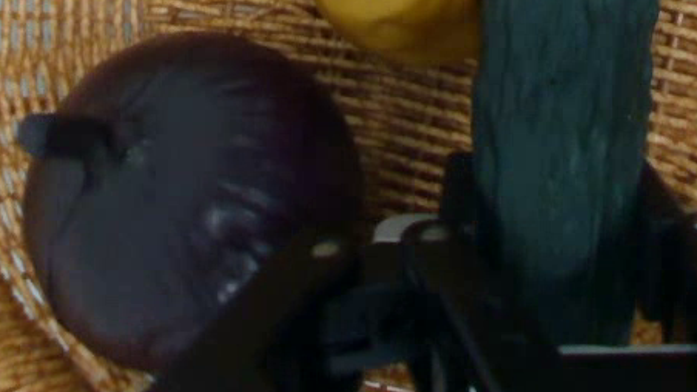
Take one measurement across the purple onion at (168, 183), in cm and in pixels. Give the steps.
True span ≈ 7.6 cm
Edges: (42, 283), (309, 74)
Span in the image = √((309 - 42)² + (283 - 74)²) = 339 px
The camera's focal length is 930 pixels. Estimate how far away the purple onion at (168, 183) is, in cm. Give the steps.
Distance from the camera = focal length · true span / span in the image = 930 · 7.6 / 339 = 20.8 cm
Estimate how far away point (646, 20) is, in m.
0.160
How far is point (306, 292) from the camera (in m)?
0.134
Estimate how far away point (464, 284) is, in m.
0.127
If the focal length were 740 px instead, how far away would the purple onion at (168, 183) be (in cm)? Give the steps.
Distance from the camera = focal length · true span / span in the image = 740 · 7.6 / 339 = 16.6 cm
